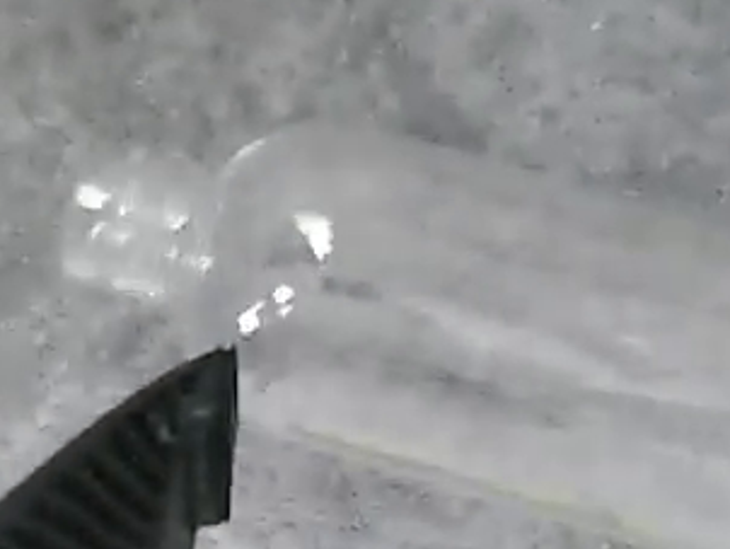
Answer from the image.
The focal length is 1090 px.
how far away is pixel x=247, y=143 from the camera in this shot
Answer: 6.1 inches
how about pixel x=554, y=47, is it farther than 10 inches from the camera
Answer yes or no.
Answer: no
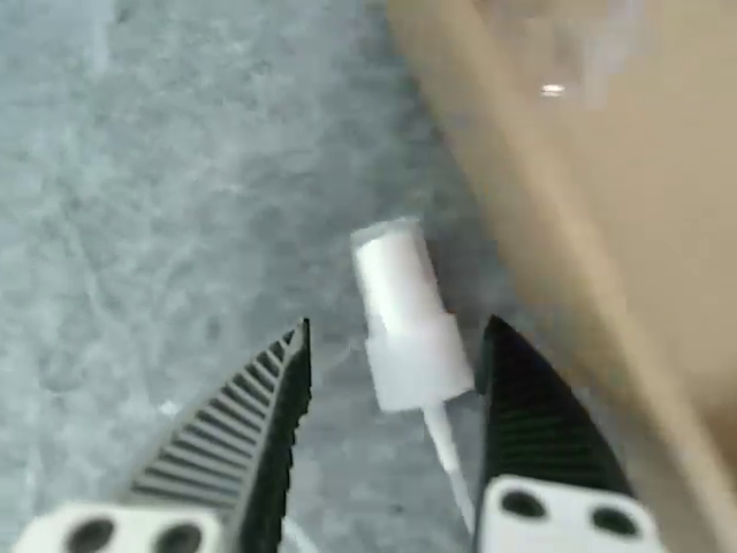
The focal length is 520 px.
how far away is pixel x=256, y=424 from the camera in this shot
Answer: 3.7 inches
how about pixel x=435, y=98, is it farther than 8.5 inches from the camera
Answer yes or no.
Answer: no
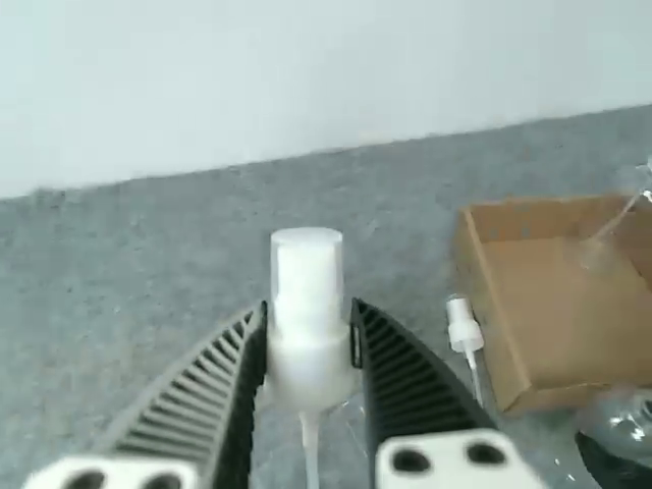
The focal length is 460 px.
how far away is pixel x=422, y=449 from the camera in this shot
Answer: 3.0 inches
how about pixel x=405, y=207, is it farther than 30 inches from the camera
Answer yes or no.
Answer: no
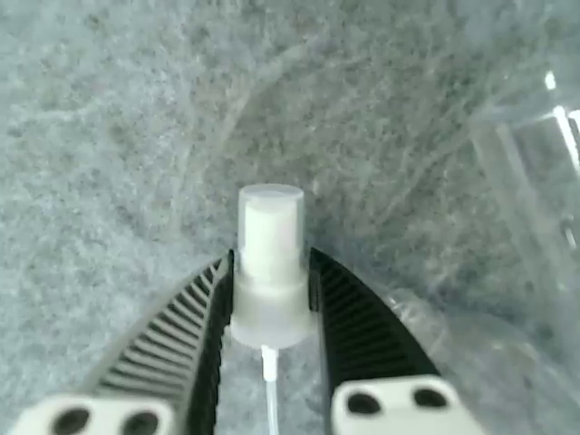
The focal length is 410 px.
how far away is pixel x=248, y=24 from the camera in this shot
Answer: 4.8 inches
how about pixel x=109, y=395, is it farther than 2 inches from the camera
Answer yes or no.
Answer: yes
